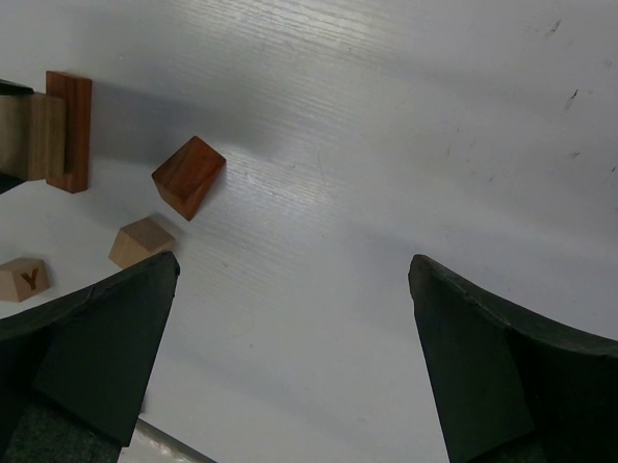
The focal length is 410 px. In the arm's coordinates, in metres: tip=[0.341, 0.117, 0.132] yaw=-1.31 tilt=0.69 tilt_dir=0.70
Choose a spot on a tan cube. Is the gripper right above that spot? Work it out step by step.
Tan cube: at (19, 280)
Spot straight below the gripper: (362, 194)
Offset right in the picture ≈ -0.295 m
Offset up in the picture ≈ -0.092 m
Picture right, in the arm's axes = (cos(yaw), sin(yaw)) = (cos(-1.31), sin(-1.31)) = (0.258, -0.966)
Picture up, in the arm's axes = (-sin(yaw), cos(yaw)) = (0.966, 0.258)
Move = offset right × picture right + offset up × picture up = -0.295 × (0.258, -0.966) + (-0.092) × (0.966, 0.258) = (-0.165, 0.261) m
New position = tip + move = (0.341, 0.117) + (-0.165, 0.261) = (0.176, 0.378) m
Distance to move = √((-0.165)² + 0.261²) = 0.309 m
Lined up (within 0.02 m)? 0.309 ≥ 0.02, so no
